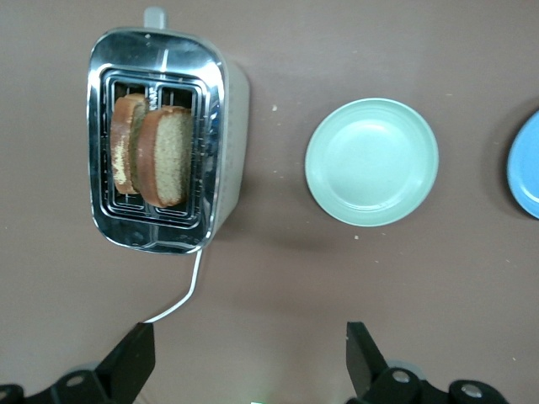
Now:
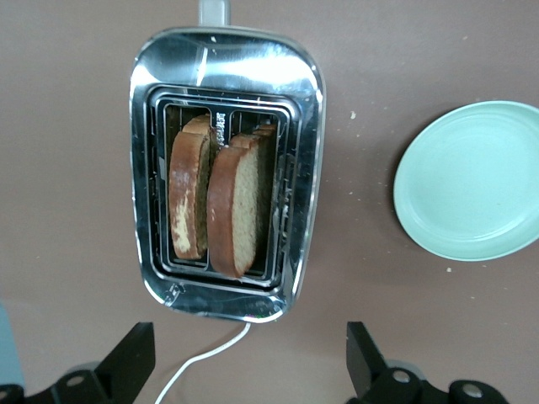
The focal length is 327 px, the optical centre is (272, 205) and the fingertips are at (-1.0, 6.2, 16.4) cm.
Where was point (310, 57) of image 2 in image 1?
[214, 51]
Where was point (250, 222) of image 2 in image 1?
[173, 168]
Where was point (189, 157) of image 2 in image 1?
[126, 113]
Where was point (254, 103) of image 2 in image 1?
[176, 81]
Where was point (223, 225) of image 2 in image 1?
[148, 160]
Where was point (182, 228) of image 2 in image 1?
[119, 164]
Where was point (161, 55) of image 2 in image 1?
[111, 45]
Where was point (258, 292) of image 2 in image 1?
[181, 227]
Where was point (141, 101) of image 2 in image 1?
[96, 78]
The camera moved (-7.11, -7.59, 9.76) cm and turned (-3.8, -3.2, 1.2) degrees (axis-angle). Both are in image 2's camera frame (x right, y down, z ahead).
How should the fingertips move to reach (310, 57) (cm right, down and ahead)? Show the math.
Same point in image 1: (214, 51)
Lens distortion: small
Without the rotation = (214, 51) rotated by (3.8, 3.2, -1.2) degrees = (228, 26)
Disparity in x = 228 - 310 = -82 px
Pixels from centre = 228 - 272 = -44 px
Depth = (focal length × move right - pixels from centre × move ahead) / disparity = (327 × (-7.11) - (-44) × 9.76) / (-82) = (-2324.97 - (-429.44)) / (-82) = -1895.53 / (-82) = 23.1 cm
Right of the camera = (x - centre x) × depth / focal length = (310 - 272) × 23.1 / 327 = 2.7 cm
Down from the camera = (y - centre y) × depth / focal length = (57 - 205) × 23.1 / 327 = -10.5 cm
From the fingertips = (right, down, depth) - fingertips = (2.7, -10.5, 23.1) - (-1.0, 6.2, 16.4) = (3.7, -16.7, 6.7) cm
Between the fingers? no
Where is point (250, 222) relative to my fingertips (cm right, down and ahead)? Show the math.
Same point in image 1: (173, 168)
Lens distortion: small
Without the rotation = (173, 168) rotated by (3.8, 3.2, -1.2) degrees = (191, 148)
Disparity in y = 148 - 222 = -74 px
Pixels from centre = 148 - 205 = -57 px
Depth = (focal length × move down - pixels from centre × move ahead) / disparity = (327 × (-7.59) - (-57) × 9.76) / (-74) = (-2481.93 - (-556.32)) / (-74) = -1925.61 / (-74) = 26.0 cm
Right of the camera = (x - centre x) × depth / focal length = (250 - 272) × 26.0 / 327 = -1.7 cm
Down from the camera = (y - centre y) × depth / focal length = (222 - 205) × 26.0 / 327 = 1.4 cm
From the fingertips = (right, down, depth) - fingertips = (-1.7, 1.4, 26.0) - (-1.0, 6.2, 16.4) = (-0.7, -4.8, 9.6) cm
Between the fingers? no
